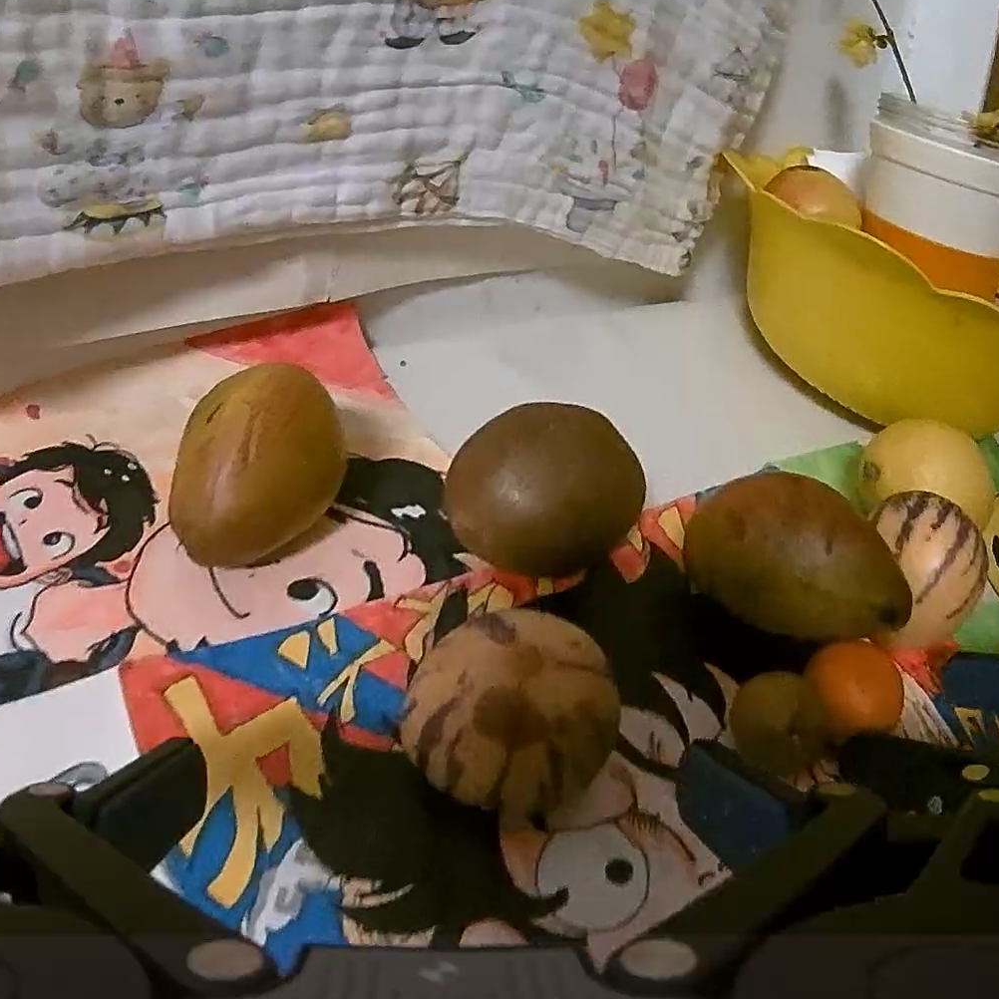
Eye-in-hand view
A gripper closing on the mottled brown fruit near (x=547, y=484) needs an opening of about 2.4 inches.
